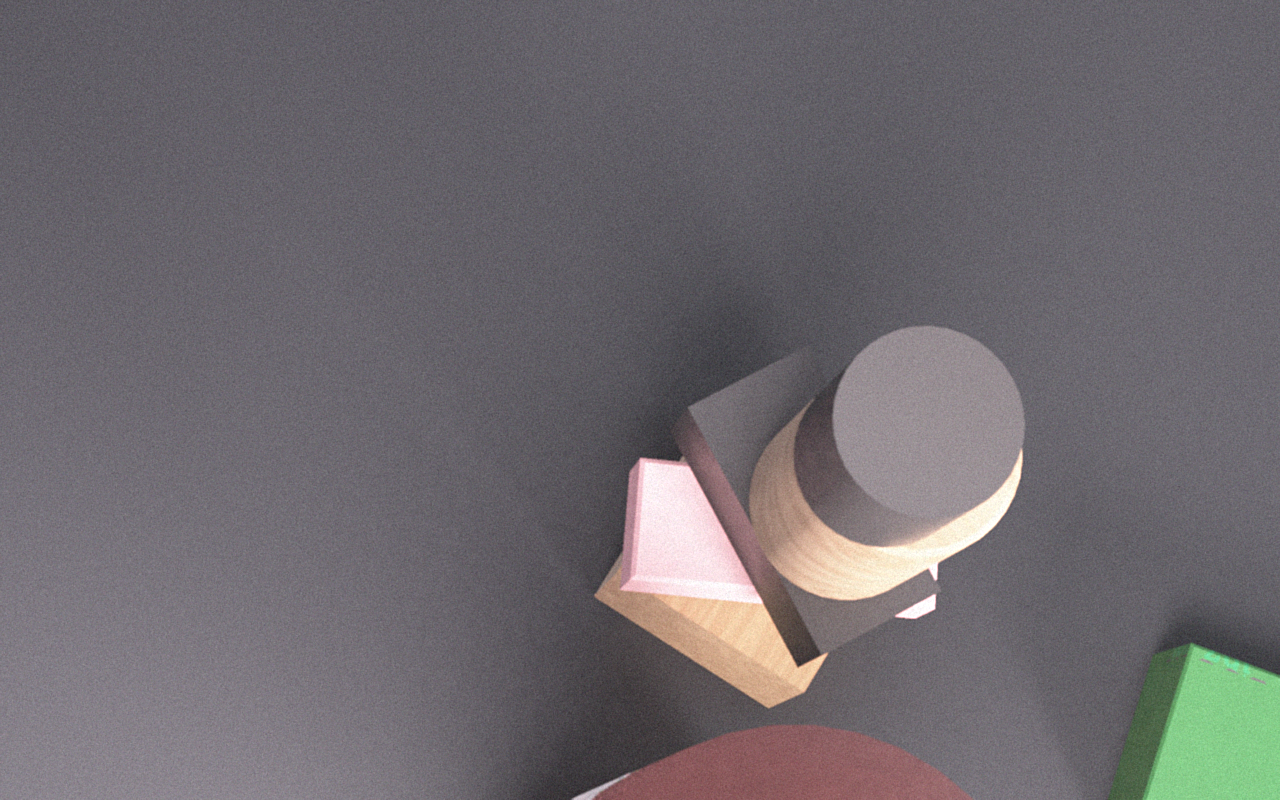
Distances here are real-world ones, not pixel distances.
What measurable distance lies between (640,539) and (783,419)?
0.156 ft

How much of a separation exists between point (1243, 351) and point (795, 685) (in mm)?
166

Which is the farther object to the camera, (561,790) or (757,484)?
(561,790)

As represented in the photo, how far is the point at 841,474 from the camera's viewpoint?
53.9 centimetres

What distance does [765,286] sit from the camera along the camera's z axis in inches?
30.34

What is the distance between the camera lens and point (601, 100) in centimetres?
77.4

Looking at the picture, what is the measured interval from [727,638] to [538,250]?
122 millimetres

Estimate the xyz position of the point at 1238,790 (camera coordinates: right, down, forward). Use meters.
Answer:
(0.145, 0.094, 0.727)

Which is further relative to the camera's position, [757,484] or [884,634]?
[884,634]

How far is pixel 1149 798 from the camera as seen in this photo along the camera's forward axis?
72.4 centimetres

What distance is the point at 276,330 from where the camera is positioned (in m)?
0.754

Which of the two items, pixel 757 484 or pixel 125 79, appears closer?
pixel 757 484

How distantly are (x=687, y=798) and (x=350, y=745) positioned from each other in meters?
0.252

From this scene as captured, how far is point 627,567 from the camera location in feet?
2.255

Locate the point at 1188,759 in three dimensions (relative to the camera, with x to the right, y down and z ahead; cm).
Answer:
(13.3, 8.7, 72.7)

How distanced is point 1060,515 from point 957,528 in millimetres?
198

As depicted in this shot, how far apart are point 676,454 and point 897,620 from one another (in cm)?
7.0

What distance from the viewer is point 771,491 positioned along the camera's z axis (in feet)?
2.040

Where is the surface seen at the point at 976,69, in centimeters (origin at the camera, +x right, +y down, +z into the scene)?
(8.8, -8.7, 78.8)

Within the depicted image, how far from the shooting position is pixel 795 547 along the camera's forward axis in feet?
2.035

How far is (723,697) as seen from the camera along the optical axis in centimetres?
75.1
